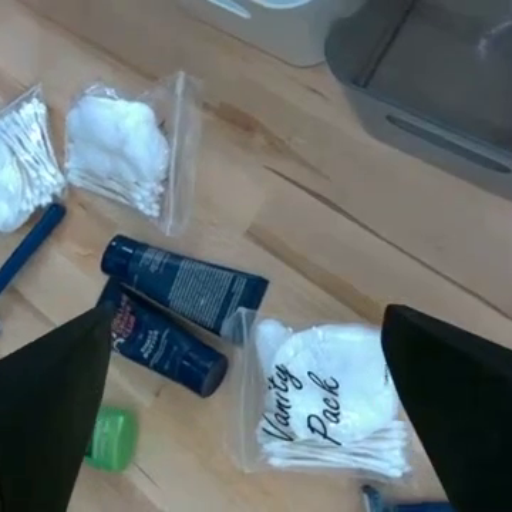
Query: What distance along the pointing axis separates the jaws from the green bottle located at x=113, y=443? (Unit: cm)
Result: Something like 13.1 cm.
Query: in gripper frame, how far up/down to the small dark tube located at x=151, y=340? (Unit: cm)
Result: Move 9.8 cm down.
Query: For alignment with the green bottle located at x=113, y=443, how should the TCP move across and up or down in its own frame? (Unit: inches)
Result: You'd move 2.9 in left and 6.1 in down.
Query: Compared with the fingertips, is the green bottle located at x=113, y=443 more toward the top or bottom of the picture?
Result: The green bottle located at x=113, y=443 is nearer the bottom of the picture than the fingertips.
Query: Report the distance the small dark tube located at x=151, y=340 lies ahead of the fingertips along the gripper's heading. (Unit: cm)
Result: Around 15.9 cm to go.
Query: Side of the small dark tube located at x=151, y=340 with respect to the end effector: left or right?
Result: Left for the small dark tube located at x=151, y=340.
